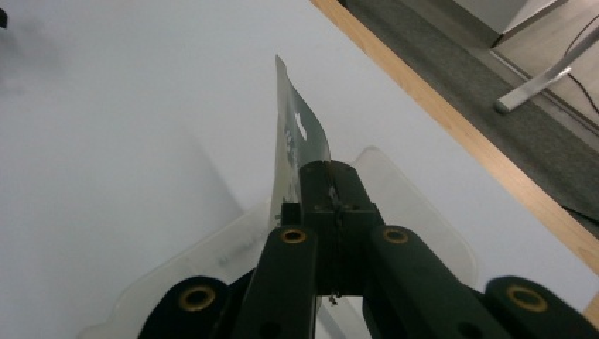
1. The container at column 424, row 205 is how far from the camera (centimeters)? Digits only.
26.3
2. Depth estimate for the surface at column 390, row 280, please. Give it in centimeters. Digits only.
6.1
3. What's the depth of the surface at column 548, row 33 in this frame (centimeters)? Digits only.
150.6
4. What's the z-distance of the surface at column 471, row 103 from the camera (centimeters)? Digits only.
125.0
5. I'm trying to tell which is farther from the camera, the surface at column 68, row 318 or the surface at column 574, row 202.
surface at column 574, row 202
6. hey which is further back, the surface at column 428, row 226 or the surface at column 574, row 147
surface at column 574, row 147
